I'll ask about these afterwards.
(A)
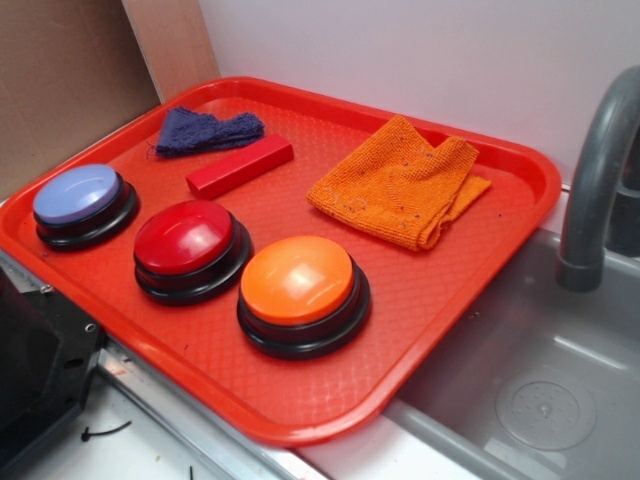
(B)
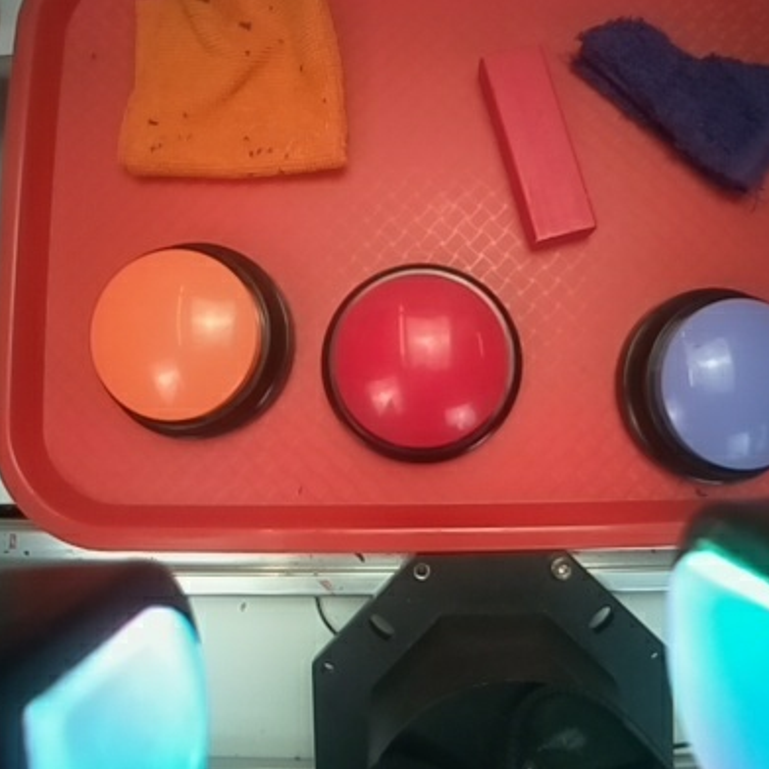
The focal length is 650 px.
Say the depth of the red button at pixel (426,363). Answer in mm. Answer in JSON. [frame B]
{"result_mm": 263}

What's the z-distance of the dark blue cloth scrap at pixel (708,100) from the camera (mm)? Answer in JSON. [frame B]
{"result_mm": 291}

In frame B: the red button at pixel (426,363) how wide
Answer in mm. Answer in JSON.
{"result_mm": 80}

